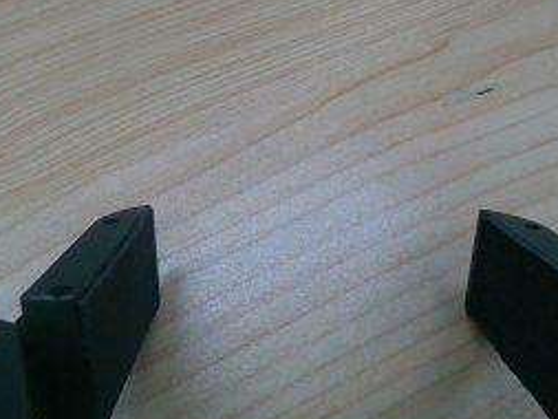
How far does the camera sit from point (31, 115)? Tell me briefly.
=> The distance from the camera to point (31, 115) is 13.0 cm.
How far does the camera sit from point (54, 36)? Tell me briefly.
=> The distance from the camera to point (54, 36) is 14.6 cm.
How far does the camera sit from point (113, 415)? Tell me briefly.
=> The distance from the camera to point (113, 415) is 9.4 cm.
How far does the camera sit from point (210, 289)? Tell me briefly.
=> The distance from the camera to point (210, 289) is 10.8 cm.
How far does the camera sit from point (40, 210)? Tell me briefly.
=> The distance from the camera to point (40, 210) is 11.6 cm.
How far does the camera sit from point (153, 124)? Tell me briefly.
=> The distance from the camera to point (153, 124) is 13.0 cm.
